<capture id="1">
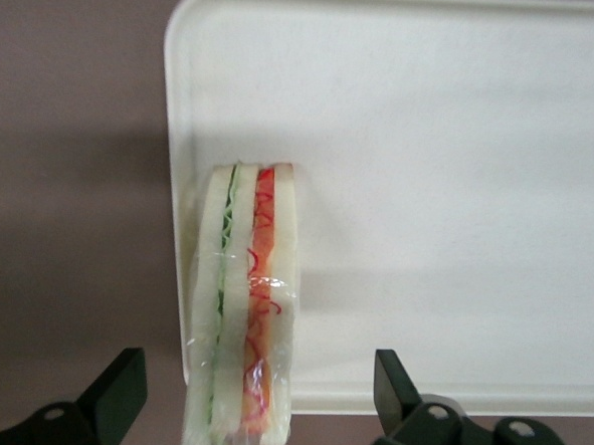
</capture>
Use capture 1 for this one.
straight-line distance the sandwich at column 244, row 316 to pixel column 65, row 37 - 178 millimetres
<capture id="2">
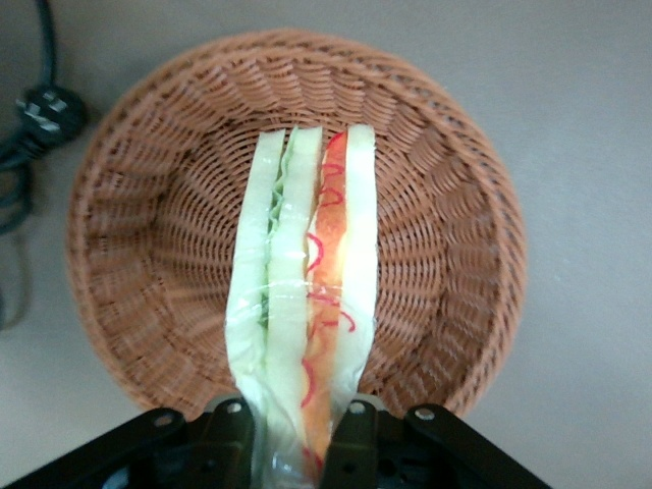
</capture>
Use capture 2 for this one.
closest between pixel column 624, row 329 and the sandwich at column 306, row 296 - The sandwich at column 306, row 296
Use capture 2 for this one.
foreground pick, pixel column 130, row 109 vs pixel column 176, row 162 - Pixel column 130, row 109
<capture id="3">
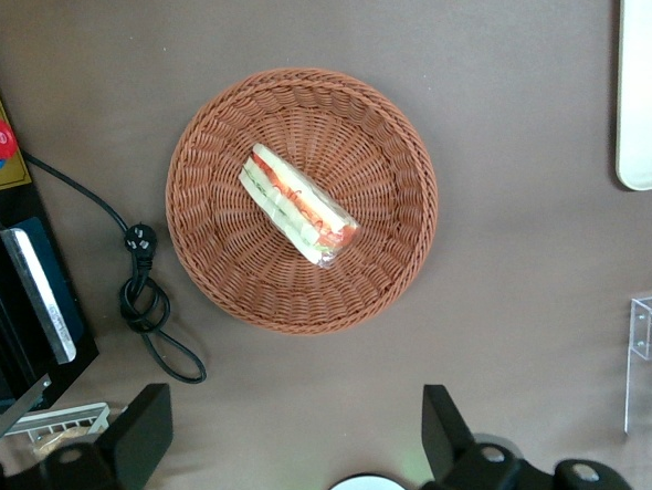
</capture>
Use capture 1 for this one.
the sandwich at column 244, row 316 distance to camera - 178 millimetres
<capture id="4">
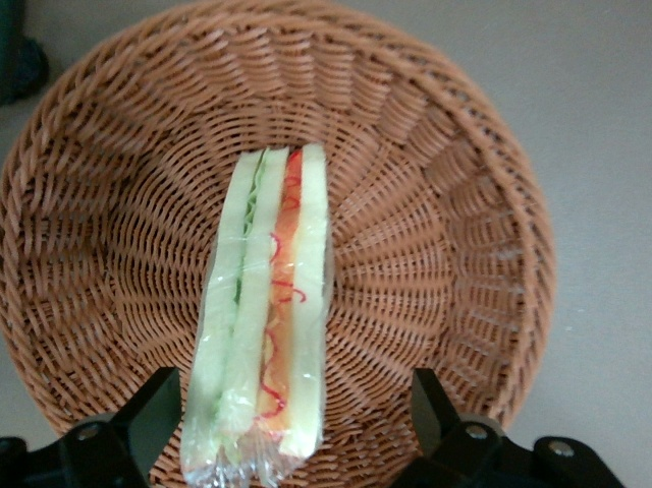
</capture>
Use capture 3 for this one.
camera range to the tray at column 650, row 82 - 482 millimetres
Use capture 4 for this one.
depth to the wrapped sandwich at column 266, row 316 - 155 millimetres
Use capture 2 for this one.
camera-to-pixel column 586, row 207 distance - 277 millimetres
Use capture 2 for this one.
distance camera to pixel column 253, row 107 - 260 millimetres
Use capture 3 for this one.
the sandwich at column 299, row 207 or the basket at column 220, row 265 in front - The sandwich
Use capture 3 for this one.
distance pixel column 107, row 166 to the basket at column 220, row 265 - 174 millimetres
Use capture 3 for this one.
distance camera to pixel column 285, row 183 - 432 millimetres
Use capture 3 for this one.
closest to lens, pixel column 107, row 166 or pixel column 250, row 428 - Pixel column 107, row 166
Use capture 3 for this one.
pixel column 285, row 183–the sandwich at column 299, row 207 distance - 34 millimetres
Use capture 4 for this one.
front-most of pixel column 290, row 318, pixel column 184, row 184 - Pixel column 290, row 318
